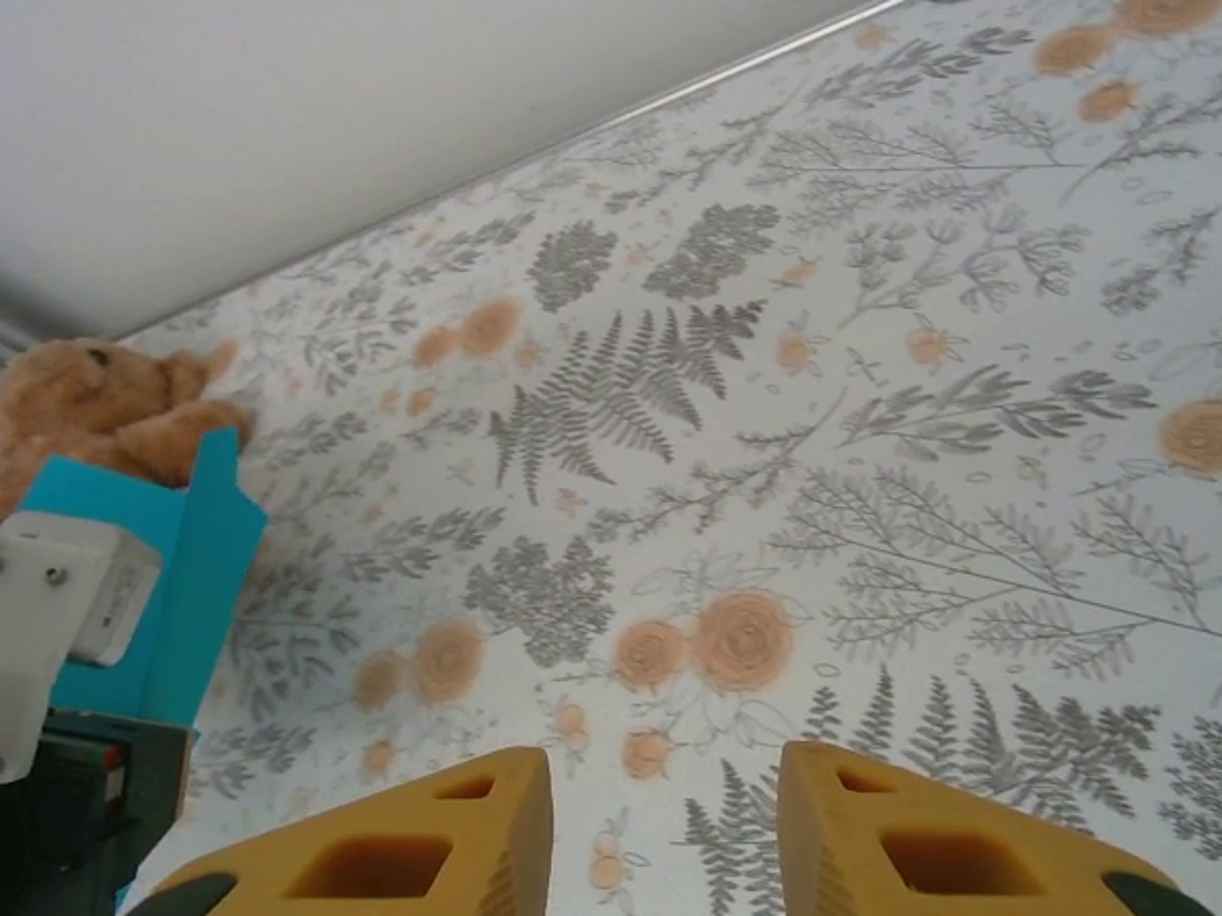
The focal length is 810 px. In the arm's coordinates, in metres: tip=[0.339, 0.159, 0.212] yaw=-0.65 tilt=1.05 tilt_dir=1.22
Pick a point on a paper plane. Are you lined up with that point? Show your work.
Paper plane: at (202, 567)
Spot straight below the gripper: (966, 885)
Offset right in the image ≈ -0.270 m
Offset up in the image ≈ 0.125 m
Image right, in the arm's axes = (cos(yaw), sin(yaw)) = (cos(-0.65), sin(-0.65)) = (0.796, -0.605)
Image up, in the arm's axes = (-sin(yaw), cos(yaw)) = (0.605, 0.796)
Move = offset right · image right + offset up · image up = -0.270 · (0.796, -0.605) + 0.125 · (0.605, 0.796) = (-0.139, 0.263) m
Target = tip + move = (0.339, 0.159) + (-0.139, 0.263) = (0.200, 0.422) m
Length of the move = √((-0.139)² + 0.263²) = 0.297 m
Lined up (within 0.02 m)? 0.297 ≥ 0.02, so no
